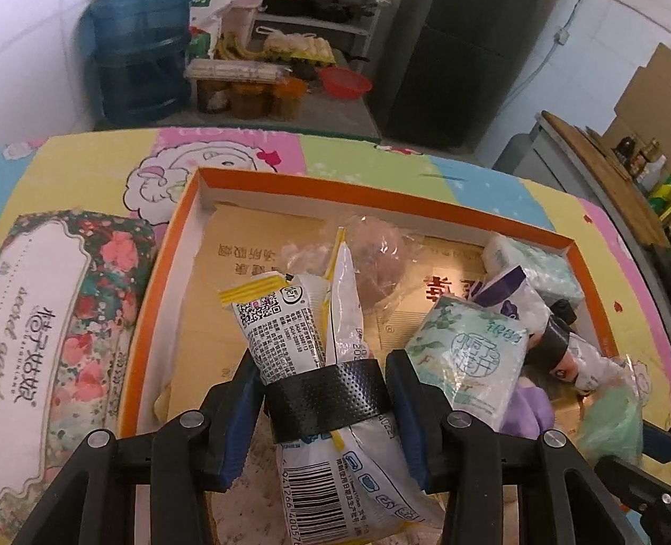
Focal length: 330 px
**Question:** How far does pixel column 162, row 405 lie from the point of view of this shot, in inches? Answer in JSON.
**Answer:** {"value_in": 4.8}

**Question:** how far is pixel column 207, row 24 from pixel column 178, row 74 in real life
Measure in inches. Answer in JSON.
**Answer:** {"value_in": 13.6}

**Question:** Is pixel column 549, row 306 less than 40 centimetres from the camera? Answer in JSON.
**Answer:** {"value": true}

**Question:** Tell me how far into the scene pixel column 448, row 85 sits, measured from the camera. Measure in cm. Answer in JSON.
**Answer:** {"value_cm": 156.5}

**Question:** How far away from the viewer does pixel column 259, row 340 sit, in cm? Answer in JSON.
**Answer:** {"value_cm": 10.5}

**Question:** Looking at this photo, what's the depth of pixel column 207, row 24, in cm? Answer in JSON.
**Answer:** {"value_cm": 79.9}

